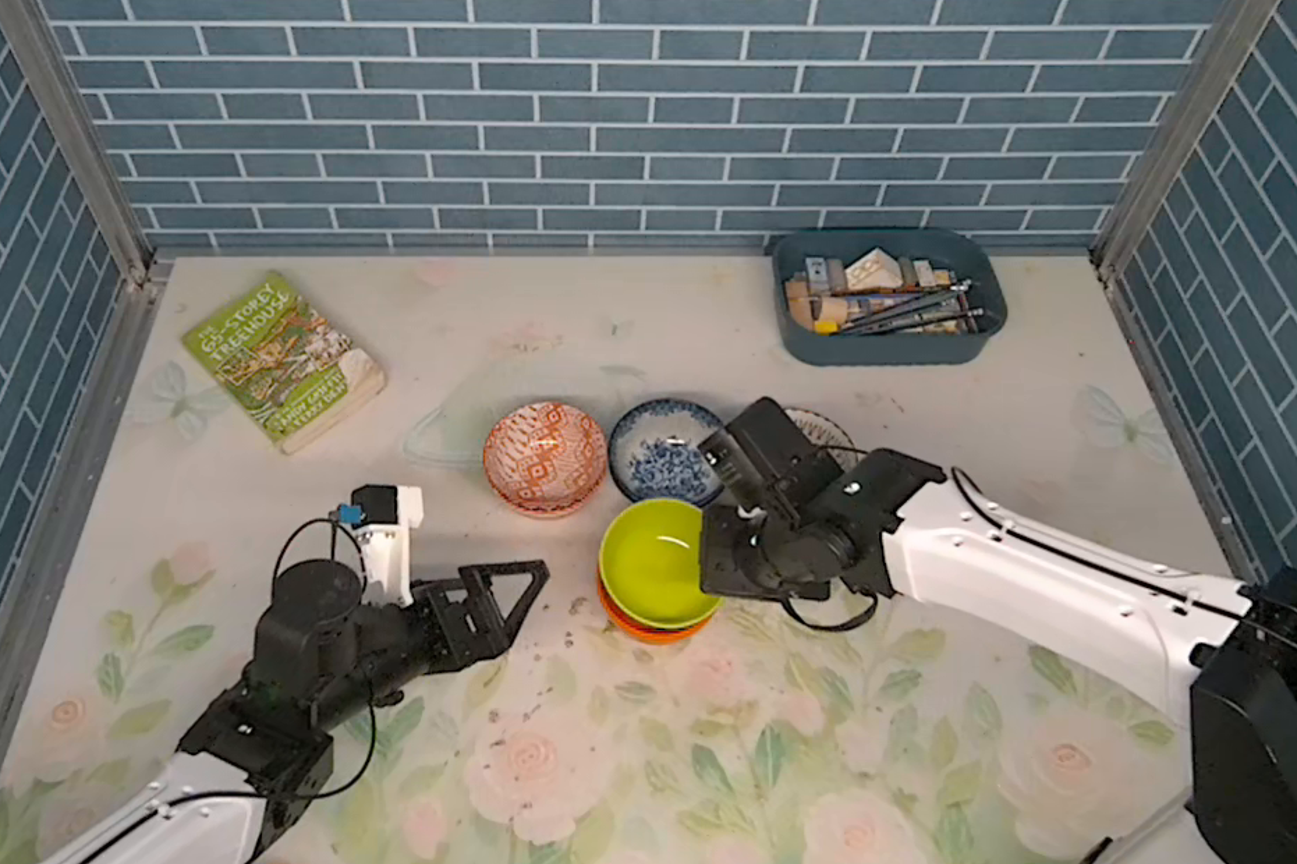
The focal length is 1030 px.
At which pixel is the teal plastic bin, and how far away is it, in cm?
(840, 297), 114.8 cm
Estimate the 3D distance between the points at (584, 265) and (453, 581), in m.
0.496
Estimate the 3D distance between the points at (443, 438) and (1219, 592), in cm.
73.7
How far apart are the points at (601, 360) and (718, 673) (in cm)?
37.2
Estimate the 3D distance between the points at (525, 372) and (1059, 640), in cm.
68.6
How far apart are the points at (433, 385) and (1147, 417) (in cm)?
76.5
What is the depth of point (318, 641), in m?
0.639
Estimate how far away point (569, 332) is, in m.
1.158
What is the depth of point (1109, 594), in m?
0.508
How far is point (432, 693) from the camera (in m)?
0.895
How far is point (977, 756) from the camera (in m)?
0.864
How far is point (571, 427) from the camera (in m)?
1.000
